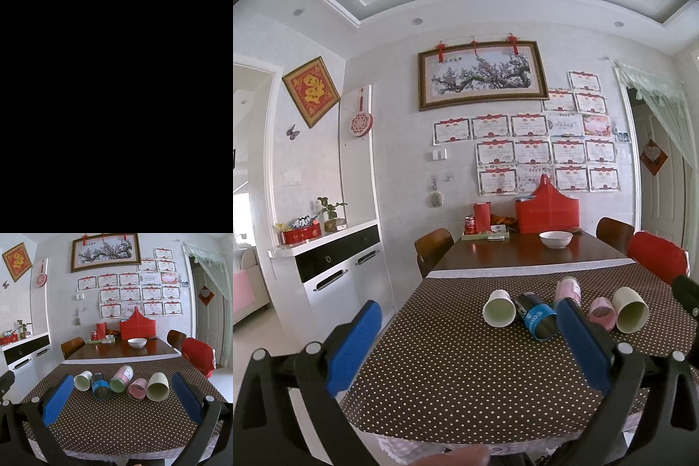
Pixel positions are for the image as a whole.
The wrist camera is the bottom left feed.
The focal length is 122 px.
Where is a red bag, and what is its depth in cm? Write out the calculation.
Position in the image: (137, 327)
Endpoints: (119, 323), (155, 321)
Size in the image = √((155 − 119)² + (323 − 321)²) = 36 px
Actual size ≈ 39.0 cm
Depth = focal length × actual size ÷ size in the image = 122 × 39.0 ÷ 36 = 132.2 cm
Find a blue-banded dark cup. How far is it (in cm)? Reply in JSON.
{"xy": [100, 388], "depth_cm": 37.9}
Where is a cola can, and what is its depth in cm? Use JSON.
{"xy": [94, 335], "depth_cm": 129.8}
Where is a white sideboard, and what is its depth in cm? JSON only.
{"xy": [27, 353], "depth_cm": 101.8}
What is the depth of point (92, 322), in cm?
143.8
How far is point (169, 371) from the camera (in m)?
0.530
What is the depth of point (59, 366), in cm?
64.8
